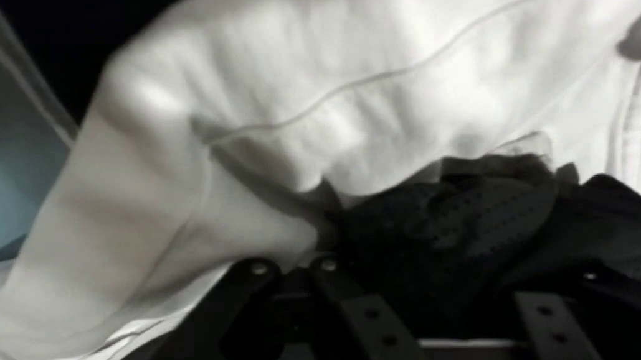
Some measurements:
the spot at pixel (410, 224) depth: 12.1 cm.
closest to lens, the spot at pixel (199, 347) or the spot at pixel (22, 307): The spot at pixel (199, 347).
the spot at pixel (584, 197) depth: 13.1 cm.
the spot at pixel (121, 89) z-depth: 9.9 cm.
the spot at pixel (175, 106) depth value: 10.4 cm.
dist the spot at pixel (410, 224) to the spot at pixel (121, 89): 7.6 cm.
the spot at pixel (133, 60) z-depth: 9.7 cm.
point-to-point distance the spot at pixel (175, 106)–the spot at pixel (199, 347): 5.3 cm.
